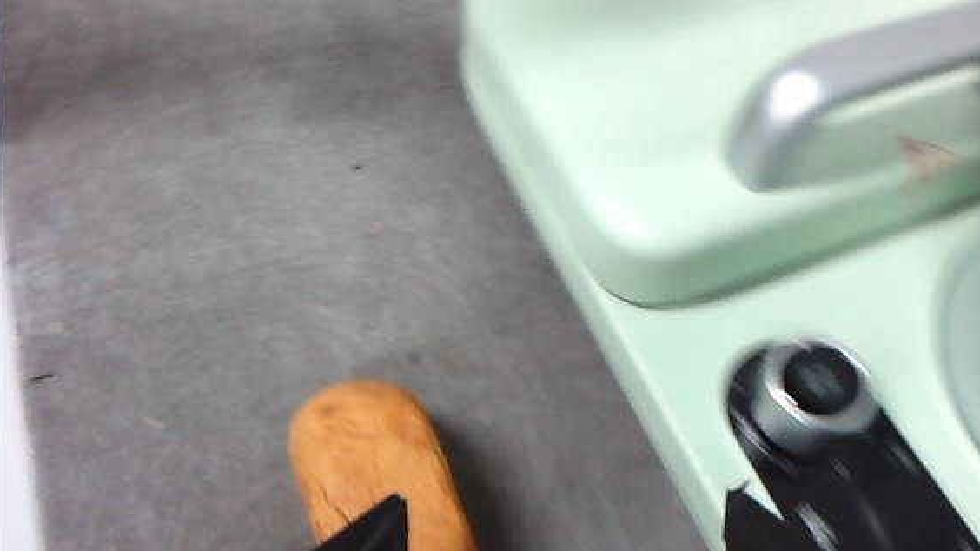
Check whether the potato near (374, 442) sits less than 30cm away from the jaw tips. Write 1 for yes and 0 for no.
Answer: 1
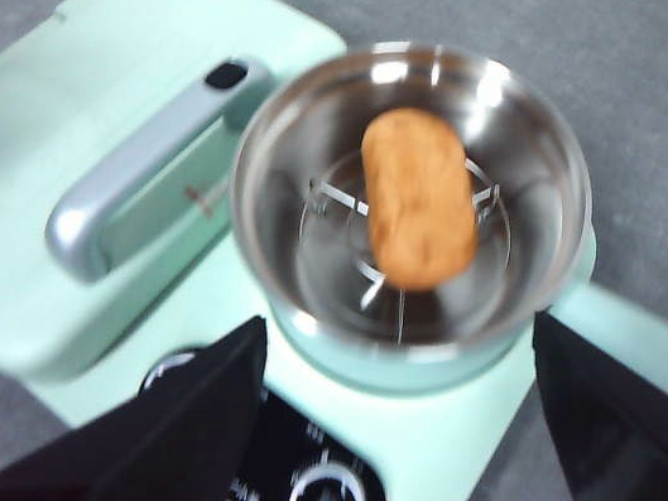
Check whether the orange-brown potato sits less than 6cm away from the jaw tips. Write 1 for yes and 0 for no.
Answer: 0
